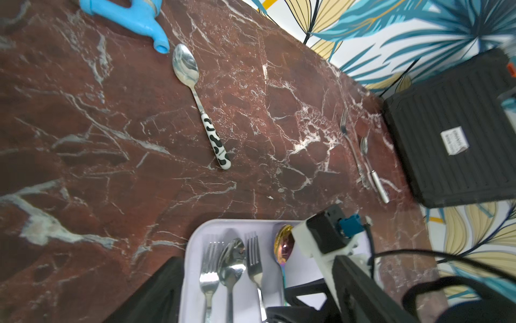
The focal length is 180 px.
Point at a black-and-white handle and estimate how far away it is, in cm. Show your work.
Position in the image: (221, 154)
Endpoints: (204, 112), (227, 169)
Apparent size = √((227 − 204)² + (169 − 112)²) = 61 px
Real size ≈ 8.6 cm
Depth = focal length × real size ÷ apparent size = 180 × 8.6 ÷ 61 = 25.4 cm
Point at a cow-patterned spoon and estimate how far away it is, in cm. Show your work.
Position in the image: (183, 61)
Endpoints: (177, 45), (222, 168)
Apparent size = √((222 − 177)² + (168 − 45)²) = 131 px
Real size ≈ 17.5 cm
Depth = focal length × real size ÷ apparent size = 180 × 17.5 ÷ 131 = 24.0 cm
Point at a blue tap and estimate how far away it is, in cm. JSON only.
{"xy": [135, 18], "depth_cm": 23.4}
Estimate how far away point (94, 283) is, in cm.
16.4
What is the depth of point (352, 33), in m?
0.514
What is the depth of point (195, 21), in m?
0.315
